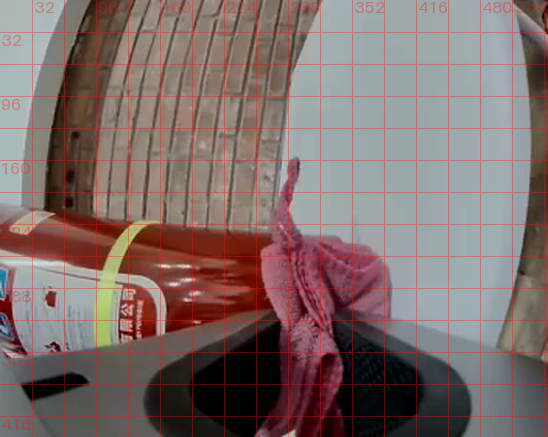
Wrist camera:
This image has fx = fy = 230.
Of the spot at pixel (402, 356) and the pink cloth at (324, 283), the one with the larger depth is the pink cloth at (324, 283).
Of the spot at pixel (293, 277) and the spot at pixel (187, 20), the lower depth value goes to the spot at pixel (293, 277).
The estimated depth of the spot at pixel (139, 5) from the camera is 0.531m.
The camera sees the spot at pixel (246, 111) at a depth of 0.611m.
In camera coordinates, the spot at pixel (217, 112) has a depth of 0.607m.
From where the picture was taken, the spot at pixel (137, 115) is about 0.592m away.
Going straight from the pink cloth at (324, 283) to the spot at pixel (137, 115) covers 0.711m.
